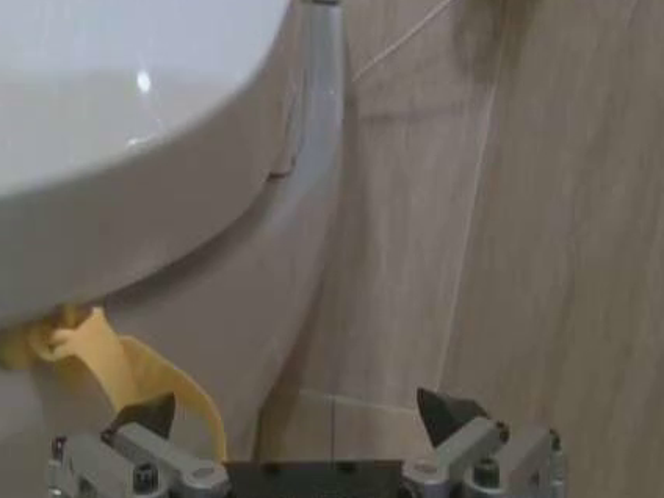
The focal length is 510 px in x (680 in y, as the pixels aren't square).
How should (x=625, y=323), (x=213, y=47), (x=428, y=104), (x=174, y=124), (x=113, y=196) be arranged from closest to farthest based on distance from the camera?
(x=113, y=196) < (x=174, y=124) < (x=213, y=47) < (x=625, y=323) < (x=428, y=104)

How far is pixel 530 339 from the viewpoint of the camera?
2.026 ft

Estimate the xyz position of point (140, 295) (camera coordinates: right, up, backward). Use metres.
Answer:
(-0.092, -0.016, -0.230)

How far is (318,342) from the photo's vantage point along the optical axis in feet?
2.94

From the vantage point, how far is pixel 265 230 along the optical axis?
1.114ft

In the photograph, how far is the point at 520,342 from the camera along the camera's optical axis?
25.18 inches

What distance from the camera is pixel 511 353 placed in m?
0.66

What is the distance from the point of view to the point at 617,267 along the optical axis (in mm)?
466

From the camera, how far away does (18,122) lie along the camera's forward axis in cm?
20.6

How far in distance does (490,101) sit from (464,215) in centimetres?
14.0

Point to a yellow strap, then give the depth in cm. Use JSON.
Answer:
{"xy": [110, 359], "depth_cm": 19.1}

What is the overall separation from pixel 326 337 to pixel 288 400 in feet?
0.37

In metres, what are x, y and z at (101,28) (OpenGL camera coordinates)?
(-0.144, 0.103, -0.299)

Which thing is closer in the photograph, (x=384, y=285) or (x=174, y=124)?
(x=174, y=124)

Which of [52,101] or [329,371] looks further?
[329,371]

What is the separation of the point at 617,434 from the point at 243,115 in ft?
1.21

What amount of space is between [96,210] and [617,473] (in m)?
0.43

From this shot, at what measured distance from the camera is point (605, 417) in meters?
0.46
